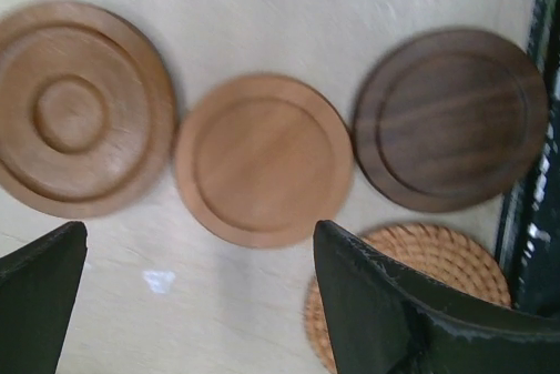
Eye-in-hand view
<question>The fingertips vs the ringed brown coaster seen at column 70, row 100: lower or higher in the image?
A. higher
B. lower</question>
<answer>B</answer>
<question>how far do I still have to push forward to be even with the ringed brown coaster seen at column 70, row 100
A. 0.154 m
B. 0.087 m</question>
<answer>B</answer>
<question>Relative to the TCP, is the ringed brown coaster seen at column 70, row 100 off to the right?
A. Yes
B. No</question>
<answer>B</answer>
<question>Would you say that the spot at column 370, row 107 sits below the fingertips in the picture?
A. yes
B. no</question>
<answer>B</answer>
